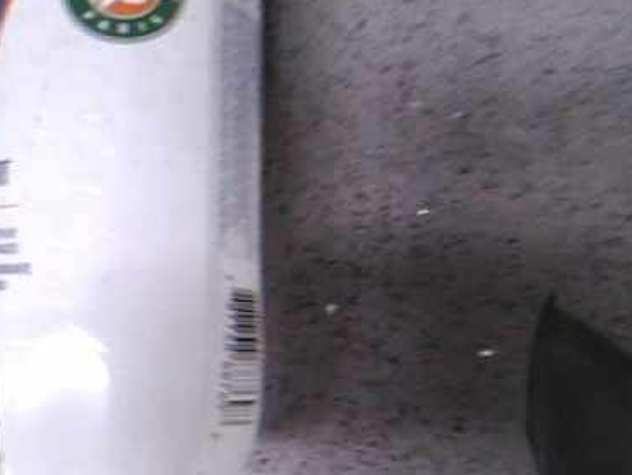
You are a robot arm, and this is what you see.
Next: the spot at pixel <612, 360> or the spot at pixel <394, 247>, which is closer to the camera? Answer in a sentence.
The spot at pixel <612, 360> is in front.
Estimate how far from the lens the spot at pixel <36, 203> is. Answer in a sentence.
It's about 7.3 inches away.
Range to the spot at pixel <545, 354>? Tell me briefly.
Maybe 4.4 inches.
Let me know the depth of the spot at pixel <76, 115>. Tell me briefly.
Close to 7.4 inches.
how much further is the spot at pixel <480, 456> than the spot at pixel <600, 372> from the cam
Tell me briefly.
Around 5.8 inches deeper.
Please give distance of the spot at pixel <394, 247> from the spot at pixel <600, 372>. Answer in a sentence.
The distance is about 6.2 inches.
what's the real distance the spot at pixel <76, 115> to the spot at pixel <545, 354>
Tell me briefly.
Around 4.7 inches, point to point.
